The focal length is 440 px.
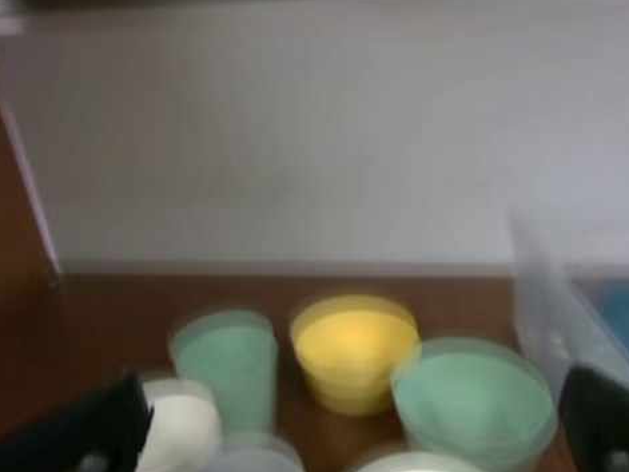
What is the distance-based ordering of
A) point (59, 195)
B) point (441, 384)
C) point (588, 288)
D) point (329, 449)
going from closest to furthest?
point (329, 449)
point (441, 384)
point (588, 288)
point (59, 195)

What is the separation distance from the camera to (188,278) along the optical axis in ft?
2.29

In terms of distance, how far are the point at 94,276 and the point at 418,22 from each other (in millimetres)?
624

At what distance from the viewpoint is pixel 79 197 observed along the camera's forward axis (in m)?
0.71

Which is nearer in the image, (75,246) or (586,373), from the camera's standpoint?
(586,373)

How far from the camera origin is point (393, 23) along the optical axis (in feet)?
1.75

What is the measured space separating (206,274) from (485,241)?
432 mm

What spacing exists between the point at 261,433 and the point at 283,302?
0.806 feet

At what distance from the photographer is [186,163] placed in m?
0.65

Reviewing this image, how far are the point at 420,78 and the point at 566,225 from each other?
288 mm

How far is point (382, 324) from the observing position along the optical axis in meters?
0.45

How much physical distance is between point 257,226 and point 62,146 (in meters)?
0.31

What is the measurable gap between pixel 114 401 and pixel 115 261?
2.322 feet

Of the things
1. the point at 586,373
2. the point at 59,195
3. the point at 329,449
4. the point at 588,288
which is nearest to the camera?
the point at 586,373

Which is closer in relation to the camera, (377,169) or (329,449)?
(329,449)

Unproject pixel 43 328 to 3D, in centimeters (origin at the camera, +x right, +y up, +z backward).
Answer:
(-34.6, -11.9, -59.2)

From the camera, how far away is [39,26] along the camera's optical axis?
0.63m

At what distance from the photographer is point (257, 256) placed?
682mm

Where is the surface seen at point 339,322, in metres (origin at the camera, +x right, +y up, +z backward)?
(0.028, -0.092, -0.459)

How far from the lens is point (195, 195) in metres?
0.67

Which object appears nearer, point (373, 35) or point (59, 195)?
point (373, 35)

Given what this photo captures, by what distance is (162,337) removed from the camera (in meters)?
0.54

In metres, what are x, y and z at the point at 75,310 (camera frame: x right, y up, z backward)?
(-0.326, -0.103, -0.629)
